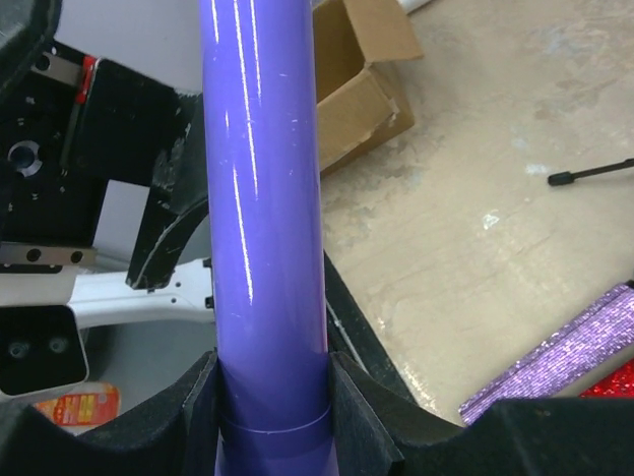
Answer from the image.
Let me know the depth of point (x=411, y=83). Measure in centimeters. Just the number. 59.9
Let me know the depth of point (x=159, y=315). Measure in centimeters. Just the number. 46.2
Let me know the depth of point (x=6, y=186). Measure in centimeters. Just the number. 15.4
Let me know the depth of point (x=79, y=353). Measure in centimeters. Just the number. 20.7
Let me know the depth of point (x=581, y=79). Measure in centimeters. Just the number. 47.9
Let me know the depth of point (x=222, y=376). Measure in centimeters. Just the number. 12.0
